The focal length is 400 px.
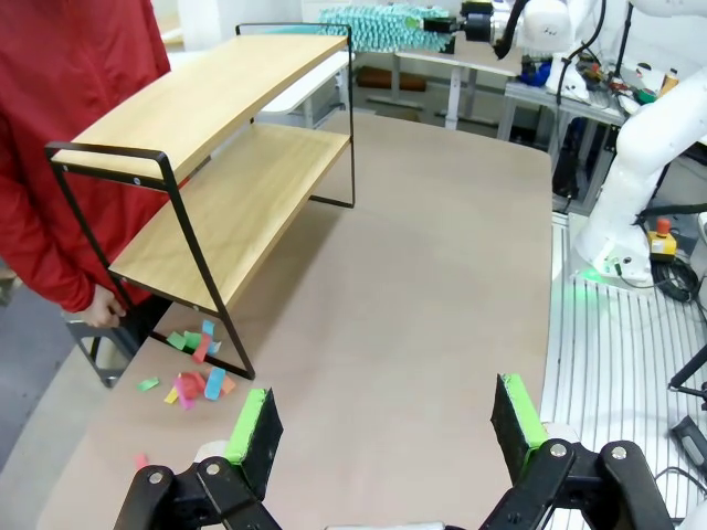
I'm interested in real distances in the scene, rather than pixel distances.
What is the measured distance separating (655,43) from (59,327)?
4.72 metres

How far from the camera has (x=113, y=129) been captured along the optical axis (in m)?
0.36

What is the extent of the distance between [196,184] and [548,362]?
70.8 centimetres

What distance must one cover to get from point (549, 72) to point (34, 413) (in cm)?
286.3

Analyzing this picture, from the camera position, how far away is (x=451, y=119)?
2.14 metres

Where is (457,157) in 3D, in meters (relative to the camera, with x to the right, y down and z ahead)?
(0.234, -0.275, 0.913)

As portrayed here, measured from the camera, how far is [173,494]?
0.272 ft

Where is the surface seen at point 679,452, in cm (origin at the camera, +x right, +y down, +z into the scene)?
(62.3, 35.0, 54.1)

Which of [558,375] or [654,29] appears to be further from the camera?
[654,29]

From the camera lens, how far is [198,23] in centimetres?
163.2

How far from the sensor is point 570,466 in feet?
0.28

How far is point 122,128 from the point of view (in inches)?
14.05

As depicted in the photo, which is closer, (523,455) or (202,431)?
(523,455)

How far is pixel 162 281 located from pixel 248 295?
203mm

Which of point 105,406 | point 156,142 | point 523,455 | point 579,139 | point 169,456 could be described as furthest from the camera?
point 579,139

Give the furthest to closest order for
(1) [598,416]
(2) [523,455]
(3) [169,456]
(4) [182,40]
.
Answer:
(4) [182,40], (1) [598,416], (3) [169,456], (2) [523,455]

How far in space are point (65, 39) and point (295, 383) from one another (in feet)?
2.12

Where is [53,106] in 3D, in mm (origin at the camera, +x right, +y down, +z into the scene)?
(-479, -260, 456)

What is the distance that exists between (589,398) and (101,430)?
0.84 metres

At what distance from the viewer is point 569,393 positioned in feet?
2.16

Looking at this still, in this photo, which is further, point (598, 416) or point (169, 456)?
point (598, 416)

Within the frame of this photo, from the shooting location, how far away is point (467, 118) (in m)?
3.38

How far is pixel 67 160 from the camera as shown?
1.064 feet
